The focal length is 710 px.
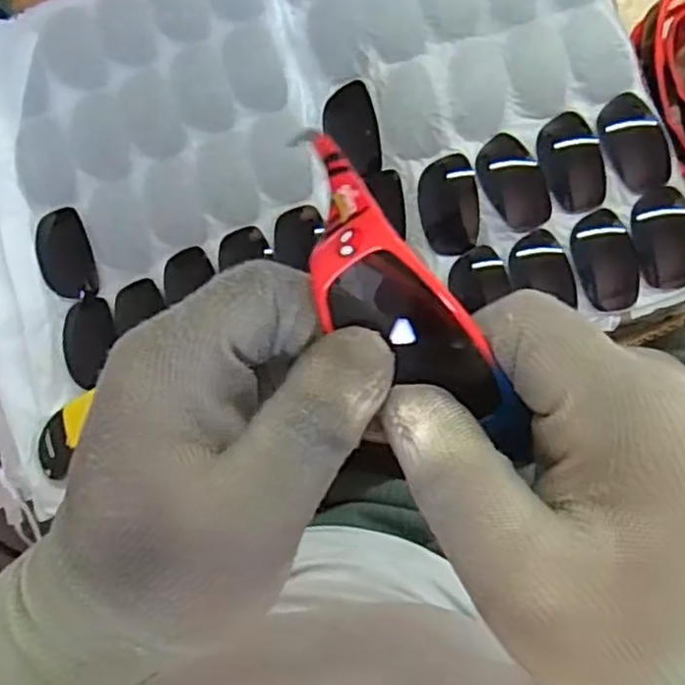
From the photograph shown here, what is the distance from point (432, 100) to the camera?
1.291ft

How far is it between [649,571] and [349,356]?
8.6cm

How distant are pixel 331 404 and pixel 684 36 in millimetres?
410

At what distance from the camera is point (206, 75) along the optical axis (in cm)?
42.1

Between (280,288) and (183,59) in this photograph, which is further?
(183,59)

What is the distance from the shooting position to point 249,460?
0.577 ft

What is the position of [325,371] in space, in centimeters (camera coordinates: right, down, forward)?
(-0.4, 0.7, 18.1)

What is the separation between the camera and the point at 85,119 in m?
0.427

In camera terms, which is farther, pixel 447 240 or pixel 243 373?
pixel 447 240

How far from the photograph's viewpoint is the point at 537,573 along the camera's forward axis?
169 mm

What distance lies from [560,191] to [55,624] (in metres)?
0.347

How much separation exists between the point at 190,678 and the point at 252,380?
158 millimetres

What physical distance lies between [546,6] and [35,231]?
0.326 metres

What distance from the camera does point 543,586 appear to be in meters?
0.169

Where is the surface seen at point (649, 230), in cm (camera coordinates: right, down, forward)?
(18.1, -6.7, 41.5)

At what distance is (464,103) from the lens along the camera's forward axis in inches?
15.52

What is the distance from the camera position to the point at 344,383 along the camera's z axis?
0.179 m

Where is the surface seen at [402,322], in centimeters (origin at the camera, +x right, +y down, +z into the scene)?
(1.8, -0.6, 21.3)

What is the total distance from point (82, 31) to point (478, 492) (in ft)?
1.289

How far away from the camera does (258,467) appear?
175 millimetres

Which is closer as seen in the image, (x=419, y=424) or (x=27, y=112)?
(x=419, y=424)
